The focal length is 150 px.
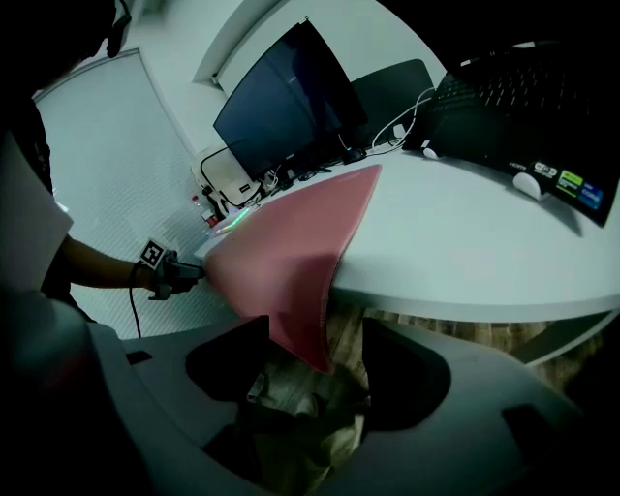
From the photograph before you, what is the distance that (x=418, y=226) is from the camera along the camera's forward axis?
0.356ft

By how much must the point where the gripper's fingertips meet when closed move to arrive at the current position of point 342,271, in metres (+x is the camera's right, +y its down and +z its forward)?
(0.032, -0.033, 0.012)

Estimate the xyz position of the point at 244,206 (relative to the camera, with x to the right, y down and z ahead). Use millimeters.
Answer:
(-332, -198, 673)

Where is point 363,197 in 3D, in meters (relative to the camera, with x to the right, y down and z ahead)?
(0.070, -0.067, 0.186)

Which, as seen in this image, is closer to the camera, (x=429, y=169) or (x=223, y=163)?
(x=429, y=169)

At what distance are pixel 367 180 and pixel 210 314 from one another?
0.966m

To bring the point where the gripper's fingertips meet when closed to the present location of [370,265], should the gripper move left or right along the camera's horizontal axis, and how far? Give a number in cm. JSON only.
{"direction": "right", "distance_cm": 5.3}

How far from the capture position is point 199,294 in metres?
0.669

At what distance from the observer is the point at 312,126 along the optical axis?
15.39 inches

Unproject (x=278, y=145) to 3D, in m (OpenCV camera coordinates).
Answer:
(-0.128, -0.391, 0.493)

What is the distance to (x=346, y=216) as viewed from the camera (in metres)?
0.172

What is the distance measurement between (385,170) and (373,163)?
0.099 metres

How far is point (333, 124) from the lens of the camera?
363 mm

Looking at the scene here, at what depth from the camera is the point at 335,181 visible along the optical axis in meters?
0.305

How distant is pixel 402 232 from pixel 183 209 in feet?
3.073

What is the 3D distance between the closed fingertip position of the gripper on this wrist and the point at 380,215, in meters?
0.124

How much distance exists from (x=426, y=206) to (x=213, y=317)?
3.310 ft

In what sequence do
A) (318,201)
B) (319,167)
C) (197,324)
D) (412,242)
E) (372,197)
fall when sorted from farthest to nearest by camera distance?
(197,324) → (319,167) → (318,201) → (372,197) → (412,242)

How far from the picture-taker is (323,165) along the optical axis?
0.585 meters

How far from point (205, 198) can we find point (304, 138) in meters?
0.639

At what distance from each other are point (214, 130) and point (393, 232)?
1.161 meters

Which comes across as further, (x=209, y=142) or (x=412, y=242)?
(x=209, y=142)

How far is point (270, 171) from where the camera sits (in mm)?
659

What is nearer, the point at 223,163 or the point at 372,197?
the point at 372,197

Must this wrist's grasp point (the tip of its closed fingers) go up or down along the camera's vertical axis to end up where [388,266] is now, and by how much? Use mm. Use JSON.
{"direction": "up", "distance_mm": 38}

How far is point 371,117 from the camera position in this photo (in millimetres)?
387

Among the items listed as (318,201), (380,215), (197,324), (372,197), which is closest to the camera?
(380,215)
